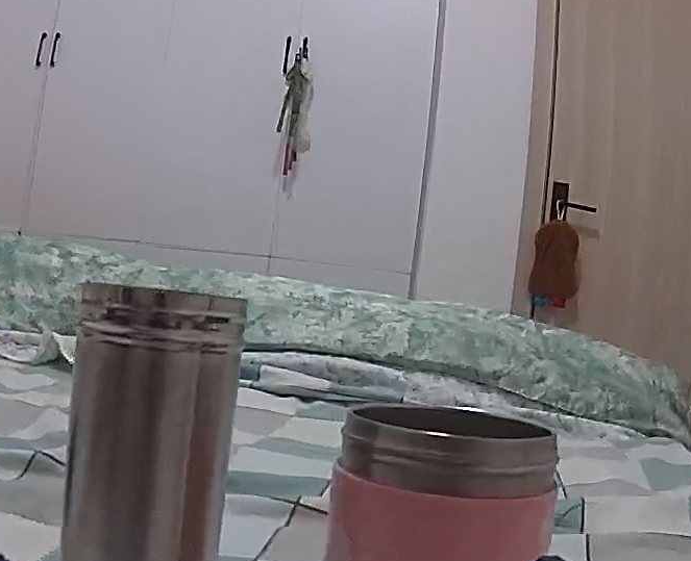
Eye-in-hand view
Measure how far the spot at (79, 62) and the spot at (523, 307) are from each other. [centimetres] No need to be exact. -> 166 centimetres
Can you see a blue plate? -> no
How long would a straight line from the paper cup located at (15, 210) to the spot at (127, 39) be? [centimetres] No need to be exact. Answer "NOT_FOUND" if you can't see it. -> NOT_FOUND
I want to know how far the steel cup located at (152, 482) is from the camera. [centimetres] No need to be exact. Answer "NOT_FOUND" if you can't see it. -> 26 centimetres
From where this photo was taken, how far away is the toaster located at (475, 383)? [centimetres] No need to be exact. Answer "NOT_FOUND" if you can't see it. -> NOT_FOUND
